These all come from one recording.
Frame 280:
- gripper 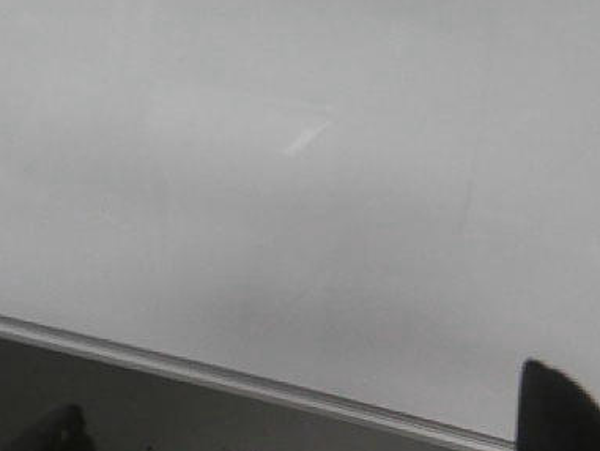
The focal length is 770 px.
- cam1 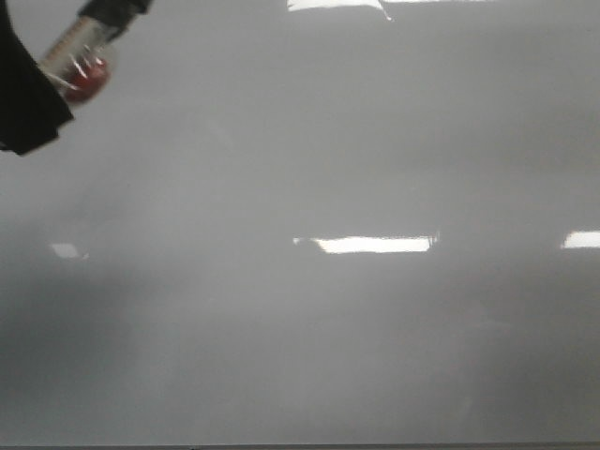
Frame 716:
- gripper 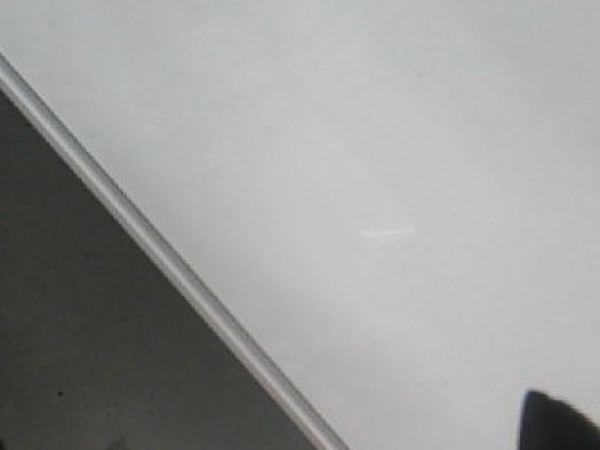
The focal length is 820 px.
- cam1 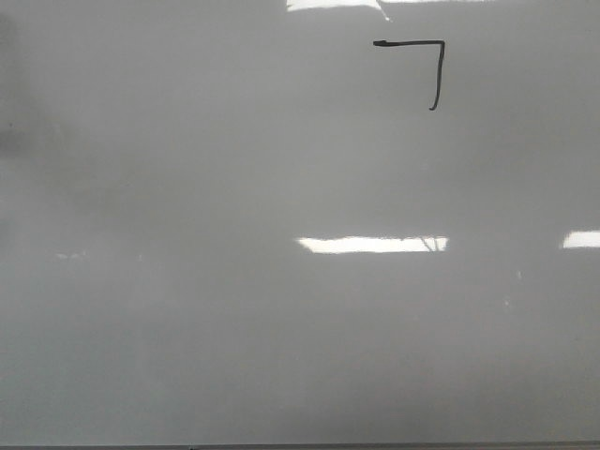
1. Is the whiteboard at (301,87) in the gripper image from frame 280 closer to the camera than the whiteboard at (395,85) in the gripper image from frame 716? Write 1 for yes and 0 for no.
1
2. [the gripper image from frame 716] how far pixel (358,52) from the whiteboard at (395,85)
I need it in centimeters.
2.1
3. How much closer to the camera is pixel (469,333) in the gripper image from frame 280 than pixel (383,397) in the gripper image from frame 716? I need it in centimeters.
6.0
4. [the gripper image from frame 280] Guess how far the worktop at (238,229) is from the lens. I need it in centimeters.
34.4
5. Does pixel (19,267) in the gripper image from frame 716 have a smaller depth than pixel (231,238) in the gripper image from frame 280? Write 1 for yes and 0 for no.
0
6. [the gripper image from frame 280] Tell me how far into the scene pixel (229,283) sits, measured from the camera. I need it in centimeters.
36.6
